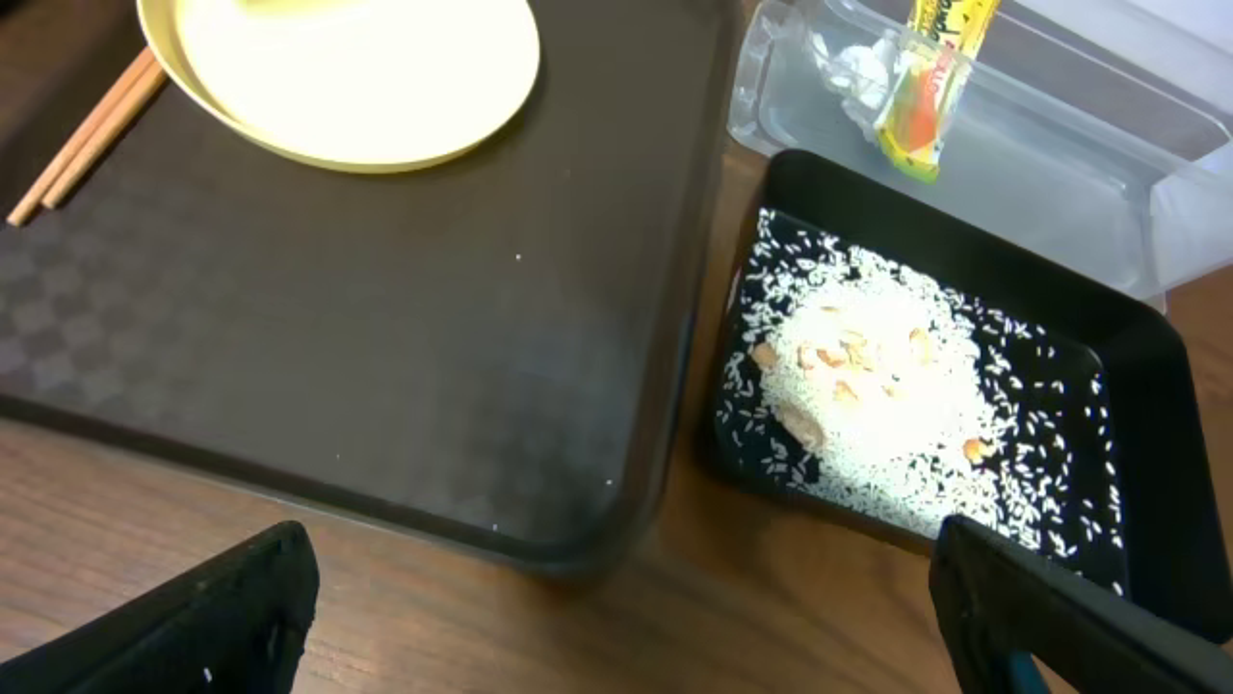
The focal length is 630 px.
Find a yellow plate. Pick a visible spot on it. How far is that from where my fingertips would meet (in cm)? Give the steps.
Where the fingertips would meet: at (609, 573), depth ~ 9.5 cm
Yellow plate: at (367, 85), depth ~ 32.6 cm
Ahead = object depth - fingertip depth = 32.6 - 9.5 = 23.1 cm
Right of the fingertips ~ -12.7 cm
Down from the fingertips ~ -17.0 cm
Straight-line distance = sqrt(ahead**2 + right**2 + down**2) = sqrt(23.1**2 + (-12.7)**2 + (-17.0)**2) = 31.4 cm
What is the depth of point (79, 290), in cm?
25.1
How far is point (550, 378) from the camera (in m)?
0.289
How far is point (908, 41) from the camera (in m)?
0.366
